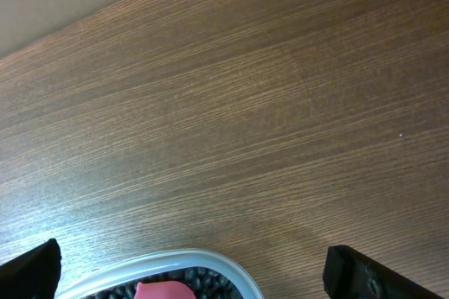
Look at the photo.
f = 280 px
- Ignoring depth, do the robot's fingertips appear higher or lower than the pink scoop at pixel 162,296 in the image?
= higher
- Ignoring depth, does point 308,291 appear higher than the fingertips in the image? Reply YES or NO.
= NO
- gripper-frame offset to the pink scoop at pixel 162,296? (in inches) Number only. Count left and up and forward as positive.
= (0.9, -3.6, 2.2)
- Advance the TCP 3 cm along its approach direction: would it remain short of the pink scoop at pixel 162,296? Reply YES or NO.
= YES
